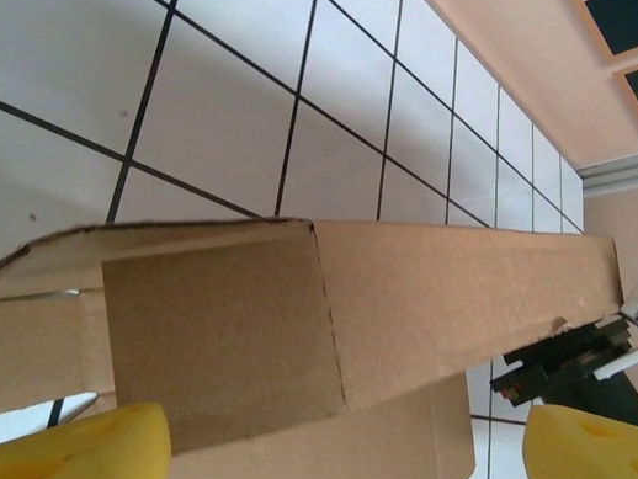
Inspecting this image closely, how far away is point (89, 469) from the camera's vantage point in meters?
0.068

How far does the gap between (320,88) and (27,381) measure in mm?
268

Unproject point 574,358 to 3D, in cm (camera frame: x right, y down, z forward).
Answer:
(16.2, 7.5, 29.8)

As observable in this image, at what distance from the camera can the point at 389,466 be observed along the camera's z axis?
0.361 meters

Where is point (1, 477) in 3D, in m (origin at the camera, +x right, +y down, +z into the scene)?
(-0.046, 0.034, 0.071)

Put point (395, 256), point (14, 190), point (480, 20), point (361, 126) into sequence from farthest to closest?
1. point (480, 20)
2. point (361, 126)
3. point (14, 190)
4. point (395, 256)

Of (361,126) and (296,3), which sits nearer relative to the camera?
(296,3)

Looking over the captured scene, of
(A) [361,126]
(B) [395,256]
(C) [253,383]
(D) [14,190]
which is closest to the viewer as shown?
(C) [253,383]

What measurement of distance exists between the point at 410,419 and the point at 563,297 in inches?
8.16

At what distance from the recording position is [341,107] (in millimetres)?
384

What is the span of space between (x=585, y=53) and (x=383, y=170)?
0.369 m

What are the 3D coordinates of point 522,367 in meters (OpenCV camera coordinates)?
(0.137, 0.086, 0.320)

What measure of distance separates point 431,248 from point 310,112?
23.1 centimetres

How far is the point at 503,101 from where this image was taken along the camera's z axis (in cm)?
60.4

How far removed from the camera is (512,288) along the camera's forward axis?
0.187 meters

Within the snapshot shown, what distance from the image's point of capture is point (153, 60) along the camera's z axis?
0.276 meters

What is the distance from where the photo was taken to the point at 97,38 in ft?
0.840

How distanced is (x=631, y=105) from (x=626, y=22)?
0.164 m

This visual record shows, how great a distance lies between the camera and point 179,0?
29.4cm

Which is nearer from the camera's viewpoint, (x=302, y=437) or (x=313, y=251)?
(x=313, y=251)

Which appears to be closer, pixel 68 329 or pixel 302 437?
pixel 68 329

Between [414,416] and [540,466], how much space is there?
0.324 m

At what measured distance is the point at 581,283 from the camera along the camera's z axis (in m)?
0.244
